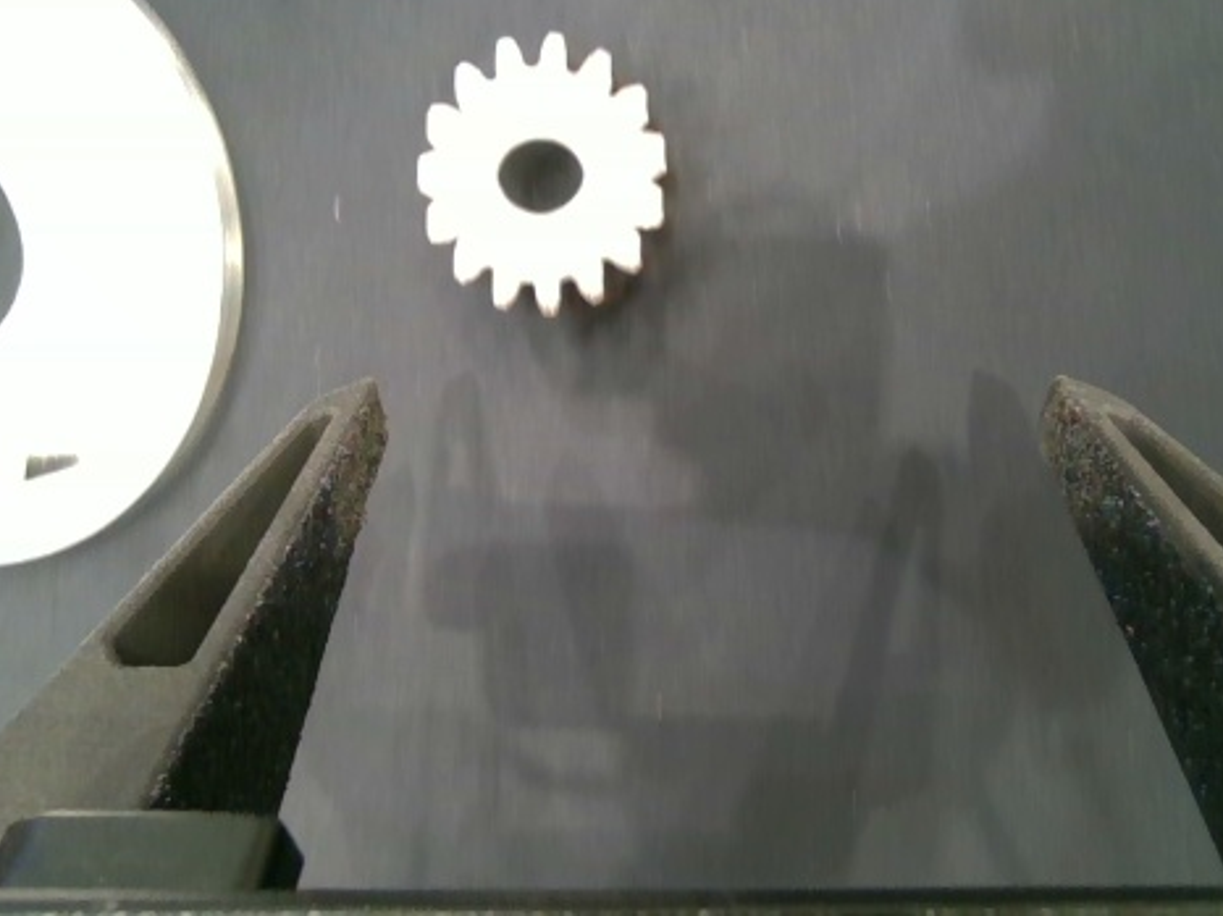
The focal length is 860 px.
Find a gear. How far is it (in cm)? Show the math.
Pixel: (536, 111)
Edges: (535, 289), (549, 34)
Apparent size = sqrt((549 - 535)^2 + (289 - 34)^2) = 255 px
Actual size: about 4.4 cm
Distance from the camera = focal length * actual size / apparent size = 860 * 4.4 / 255 = 14.8 cm
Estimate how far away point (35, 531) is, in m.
0.185
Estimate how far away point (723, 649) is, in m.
0.178
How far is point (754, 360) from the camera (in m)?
0.167
